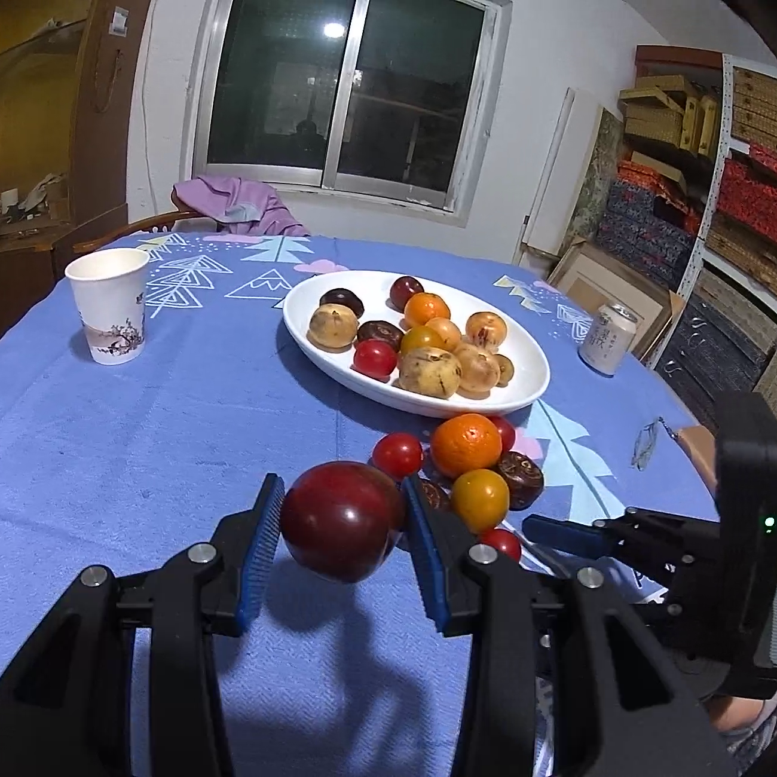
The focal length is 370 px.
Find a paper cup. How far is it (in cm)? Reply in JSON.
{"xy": [109, 279], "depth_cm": 22.0}
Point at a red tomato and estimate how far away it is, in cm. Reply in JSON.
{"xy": [398, 454], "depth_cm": 21.3}
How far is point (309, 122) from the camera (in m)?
1.179
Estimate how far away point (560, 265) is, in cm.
138.6
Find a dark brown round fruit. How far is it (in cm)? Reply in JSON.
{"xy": [345, 297], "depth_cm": 33.0}
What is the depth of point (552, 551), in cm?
19.3
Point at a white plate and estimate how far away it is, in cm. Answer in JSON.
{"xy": [531, 379], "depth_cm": 31.0}
